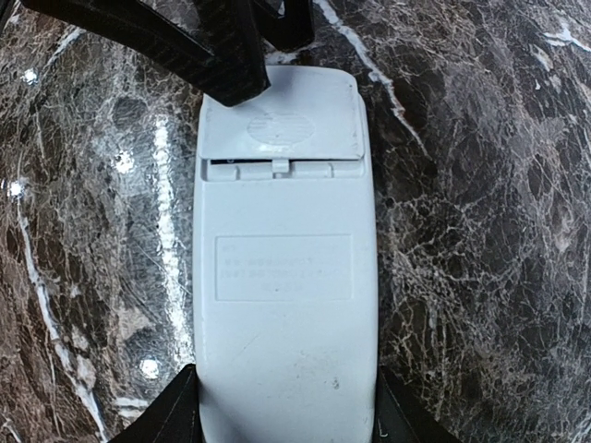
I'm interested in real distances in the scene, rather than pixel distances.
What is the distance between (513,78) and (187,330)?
0.17 metres

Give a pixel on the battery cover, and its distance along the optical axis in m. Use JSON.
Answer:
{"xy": [283, 125], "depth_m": 0.091}

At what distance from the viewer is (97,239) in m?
0.11

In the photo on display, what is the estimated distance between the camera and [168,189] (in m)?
0.11

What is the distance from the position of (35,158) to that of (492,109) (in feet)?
0.68

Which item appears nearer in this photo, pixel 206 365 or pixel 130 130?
pixel 206 365

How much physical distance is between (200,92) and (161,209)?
4.8 centimetres

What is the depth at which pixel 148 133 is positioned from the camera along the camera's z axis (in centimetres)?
11.4

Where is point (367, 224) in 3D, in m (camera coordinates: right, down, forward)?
(0.023, 0.001, 0.087)

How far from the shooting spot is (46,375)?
0.337 feet

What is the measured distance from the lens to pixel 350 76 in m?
0.10

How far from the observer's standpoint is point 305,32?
0.10 metres

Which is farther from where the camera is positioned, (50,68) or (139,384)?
(50,68)

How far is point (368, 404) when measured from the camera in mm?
80

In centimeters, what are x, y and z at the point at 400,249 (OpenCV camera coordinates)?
(3.8, 0.9, 10.2)

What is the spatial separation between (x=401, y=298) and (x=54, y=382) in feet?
0.49

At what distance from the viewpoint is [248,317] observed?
83mm

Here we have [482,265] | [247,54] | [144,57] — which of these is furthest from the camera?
[144,57]
